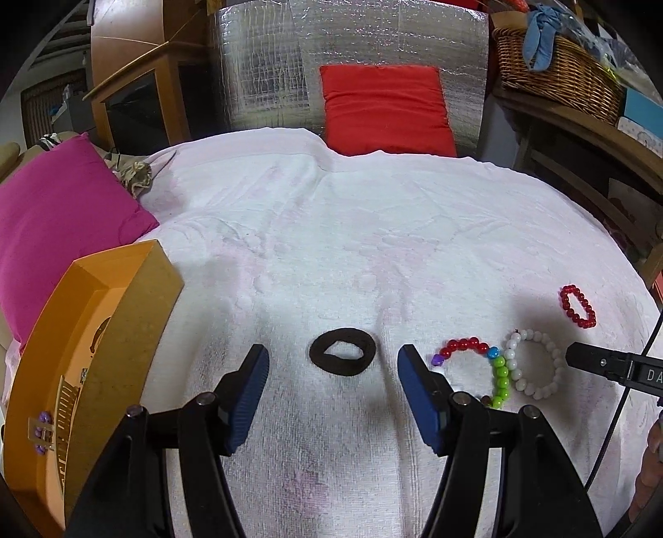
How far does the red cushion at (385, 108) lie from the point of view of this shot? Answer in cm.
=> 62
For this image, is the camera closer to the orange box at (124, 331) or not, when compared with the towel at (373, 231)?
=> yep
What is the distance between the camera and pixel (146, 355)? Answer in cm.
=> 18
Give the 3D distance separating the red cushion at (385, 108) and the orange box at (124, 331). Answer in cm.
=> 80
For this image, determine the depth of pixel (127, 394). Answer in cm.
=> 14
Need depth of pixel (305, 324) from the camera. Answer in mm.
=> 210
